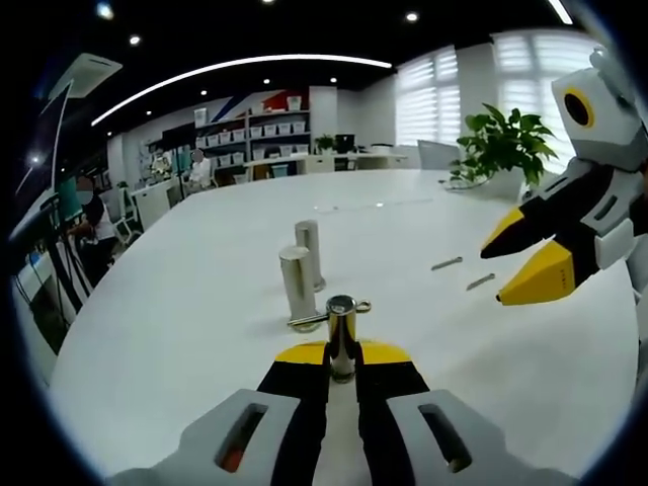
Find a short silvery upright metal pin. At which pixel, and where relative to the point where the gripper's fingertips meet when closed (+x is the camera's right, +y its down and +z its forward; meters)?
[341,322], offset (-0.002, -0.024, -0.021)

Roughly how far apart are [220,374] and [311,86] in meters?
5.972

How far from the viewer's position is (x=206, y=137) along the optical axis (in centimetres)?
388.6

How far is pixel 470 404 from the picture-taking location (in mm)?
87

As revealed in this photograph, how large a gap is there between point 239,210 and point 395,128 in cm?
442.5

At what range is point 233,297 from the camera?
191 millimetres

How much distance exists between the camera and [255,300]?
0.189 metres

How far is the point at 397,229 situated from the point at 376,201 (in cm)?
16.9

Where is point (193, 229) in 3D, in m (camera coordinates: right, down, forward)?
(-0.301, -0.039, 0.374)

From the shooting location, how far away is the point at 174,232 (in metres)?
0.366

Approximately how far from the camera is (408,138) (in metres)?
3.580

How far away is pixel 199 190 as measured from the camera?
325.4cm

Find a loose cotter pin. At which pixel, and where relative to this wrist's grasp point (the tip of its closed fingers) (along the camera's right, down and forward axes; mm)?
(447, 264), offset (126, -38, 116)

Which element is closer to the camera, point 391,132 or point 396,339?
point 396,339

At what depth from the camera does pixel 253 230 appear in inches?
13.74

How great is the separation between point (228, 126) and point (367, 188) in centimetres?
515.1

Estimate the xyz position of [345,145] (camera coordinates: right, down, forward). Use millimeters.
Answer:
(138, -1810, 3486)

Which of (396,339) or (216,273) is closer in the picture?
(396,339)

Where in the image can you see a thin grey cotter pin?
[304, 321]

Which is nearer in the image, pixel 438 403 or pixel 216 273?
pixel 438 403
